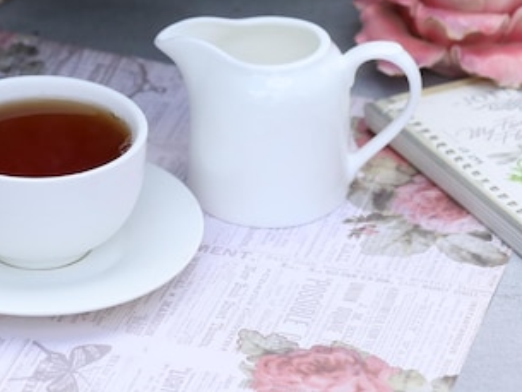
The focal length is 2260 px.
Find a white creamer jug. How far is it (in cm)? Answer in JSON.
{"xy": [274, 115], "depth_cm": 105.0}
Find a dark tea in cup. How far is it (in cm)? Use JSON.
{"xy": [38, 137], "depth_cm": 102.8}
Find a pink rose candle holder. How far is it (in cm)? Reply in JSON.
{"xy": [476, 0], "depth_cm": 118.3}
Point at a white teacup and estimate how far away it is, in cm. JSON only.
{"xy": [28, 199], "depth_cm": 97.3}
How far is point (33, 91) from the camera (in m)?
1.050
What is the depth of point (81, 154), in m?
1.017
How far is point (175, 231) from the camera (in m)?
1.039
